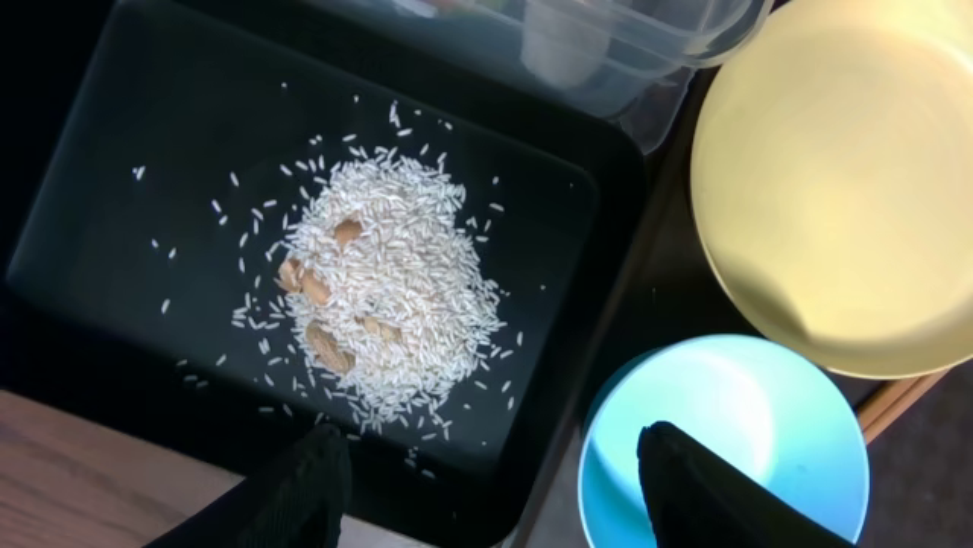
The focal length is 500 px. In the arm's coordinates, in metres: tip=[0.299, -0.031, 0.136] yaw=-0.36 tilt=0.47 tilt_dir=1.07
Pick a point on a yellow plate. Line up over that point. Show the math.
Yellow plate: at (832, 149)
Spot straight below the gripper: (467, 349)
Error right in the image ≈ 0.180 m
Error up in the image ≈ 0.099 m
Image right, in the arm's axes = (cos(yaw), sin(yaw)) = (cos(-0.36), sin(-0.36)) = (0.936, -0.352)
Image up, in the arm's axes = (-sin(yaw), cos(yaw)) = (0.352, 0.936)
Move = error right * image right + error up * image up = 0.180 * (0.936, -0.352) + 0.099 * (0.352, 0.936) = (0.203, 0.029) m
Goal = tip + move = (0.299, -0.031) + (0.203, 0.029) = (0.502, -0.002) m
Distance to move = sqrt(0.203^2 + 0.029^2) = 0.205 m
Already lined up (within 0.02 m)? 0.205 >= 0.02, so no
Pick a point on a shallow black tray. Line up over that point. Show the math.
Shallow black tray: at (85, 372)
Spot straight below the gripper: (467, 349)
Error right in the image ≈ -0.171 m
Error up in the image ≈ -0.010 m
Image right, in the arm's axes = (cos(yaw), sin(yaw)) = (cos(-0.36), sin(-0.36)) = (0.936, -0.352)
Image up, in the arm's axes = (-sin(yaw), cos(yaw)) = (0.352, 0.936)
Move = error right * image right + error up * image up = -0.171 * (0.936, -0.352) + (-0.010) * (0.352, 0.936) = (-0.164, 0.051) m
Goal = tip + move = (0.299, -0.031) + (-0.164, 0.051) = (0.135, 0.020) m
Distance to move = sqrt((-0.164)^2 + 0.051^2) = 0.172 m
Already lined up (within 0.02 m)? 0.172 >= 0.02, so no
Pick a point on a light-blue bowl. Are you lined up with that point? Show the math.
Light-blue bowl: at (727, 385)
Spot straight below the gripper: (467, 349)
Error right in the image ≈ 0.126 m
Error up in the image ≈ -0.018 m
Image right, in the arm's axes = (cos(yaw), sin(yaw)) = (cos(-0.36), sin(-0.36)) = (0.936, -0.352)
Image up, in the arm's axes = (-sin(yaw), cos(yaw)) = (0.352, 0.936)
Move = error right * image right + error up * image up = 0.126 * (0.936, -0.352) + (-0.018) * (0.352, 0.936) = (0.112, -0.061) m
Goal = tip + move = (0.299, -0.031) + (0.112, -0.061) = (0.411, -0.092) m
Distance to move = sqrt(0.112^2 + (-0.061)^2) = 0.128 m
Lined up (within 0.02 m)? 0.128 >= 0.02, so no
